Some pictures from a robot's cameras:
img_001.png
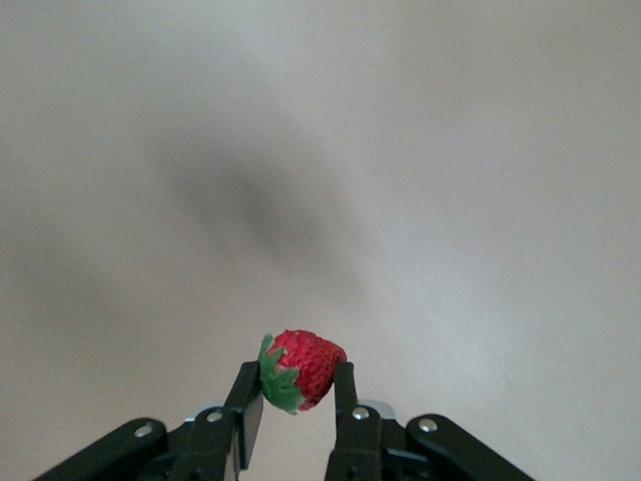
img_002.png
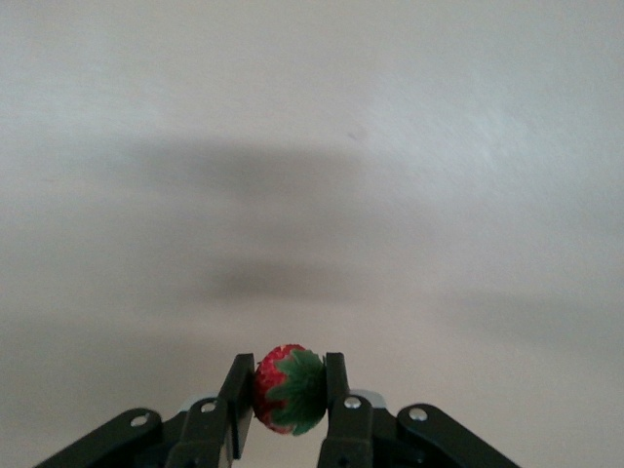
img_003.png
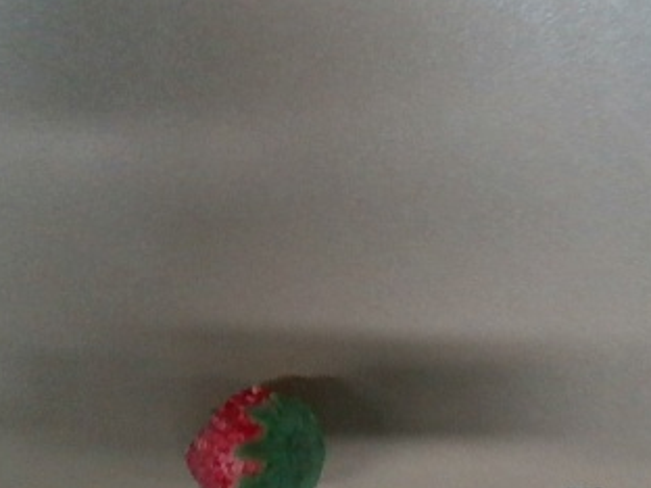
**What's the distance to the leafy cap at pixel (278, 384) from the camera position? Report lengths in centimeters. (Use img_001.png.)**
about 14.2 centimetres

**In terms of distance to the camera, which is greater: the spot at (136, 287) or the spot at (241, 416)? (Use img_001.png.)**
the spot at (136, 287)

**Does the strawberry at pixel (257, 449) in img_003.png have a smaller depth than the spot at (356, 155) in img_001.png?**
yes

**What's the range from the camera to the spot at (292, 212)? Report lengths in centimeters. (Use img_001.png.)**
about 30.3 centimetres

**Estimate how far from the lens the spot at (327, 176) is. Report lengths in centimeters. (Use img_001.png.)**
about 30.1 centimetres

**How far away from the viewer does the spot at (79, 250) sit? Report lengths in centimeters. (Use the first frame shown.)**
about 31.3 centimetres

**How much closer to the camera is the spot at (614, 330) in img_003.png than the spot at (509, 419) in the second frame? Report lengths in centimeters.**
9.9 centimetres

